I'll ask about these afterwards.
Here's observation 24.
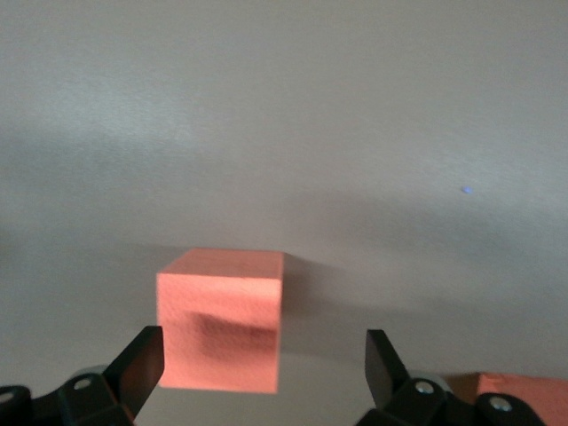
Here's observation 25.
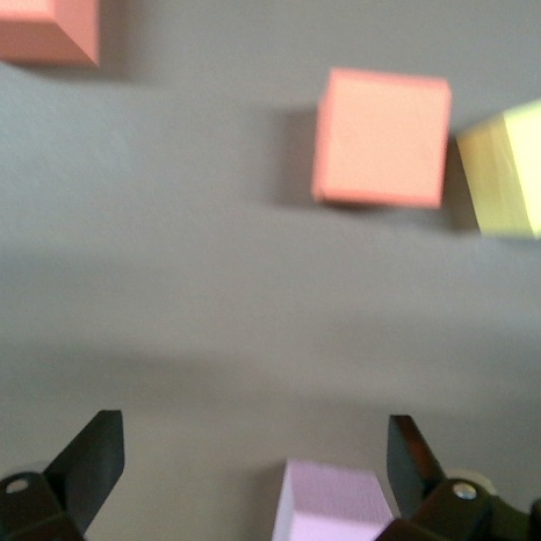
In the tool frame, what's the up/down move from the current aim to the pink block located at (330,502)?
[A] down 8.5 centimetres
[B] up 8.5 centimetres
[A]
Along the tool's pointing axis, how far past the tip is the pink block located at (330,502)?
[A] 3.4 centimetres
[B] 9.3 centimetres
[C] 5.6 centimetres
[B]
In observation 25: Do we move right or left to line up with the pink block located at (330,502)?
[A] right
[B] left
[A]
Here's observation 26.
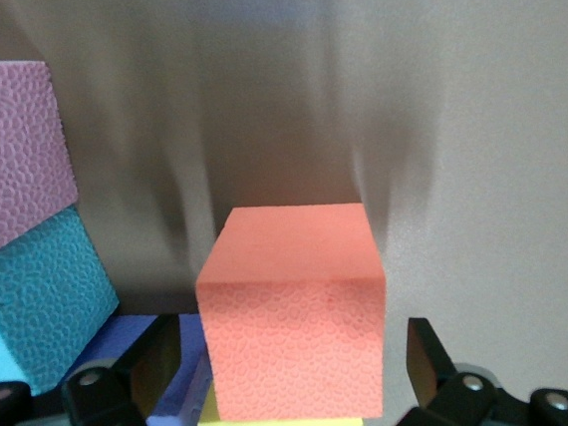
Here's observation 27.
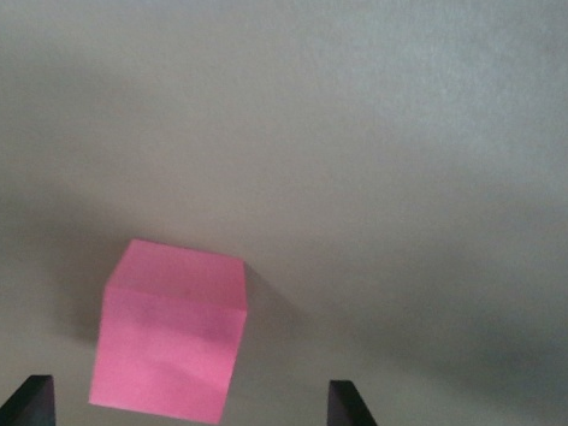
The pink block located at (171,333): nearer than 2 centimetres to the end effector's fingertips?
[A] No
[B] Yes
[A]
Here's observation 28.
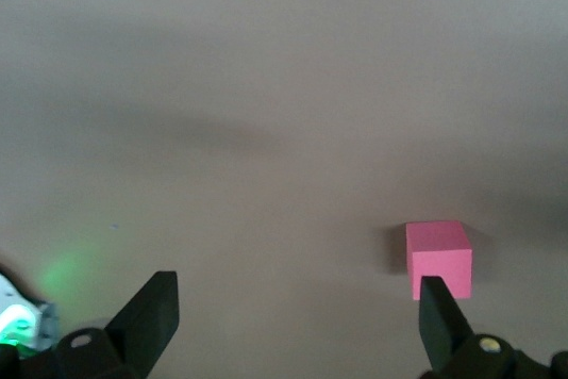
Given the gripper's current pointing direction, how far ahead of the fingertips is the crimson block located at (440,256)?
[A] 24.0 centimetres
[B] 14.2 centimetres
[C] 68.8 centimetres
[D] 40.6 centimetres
[A]
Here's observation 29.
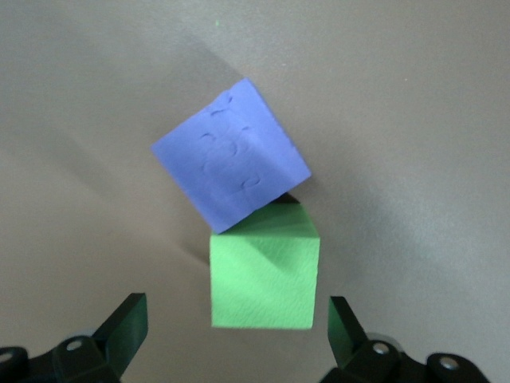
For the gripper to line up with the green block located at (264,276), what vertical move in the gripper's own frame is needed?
Up 1.4 centimetres
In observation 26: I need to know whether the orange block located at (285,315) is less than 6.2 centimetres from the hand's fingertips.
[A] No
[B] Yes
[B]
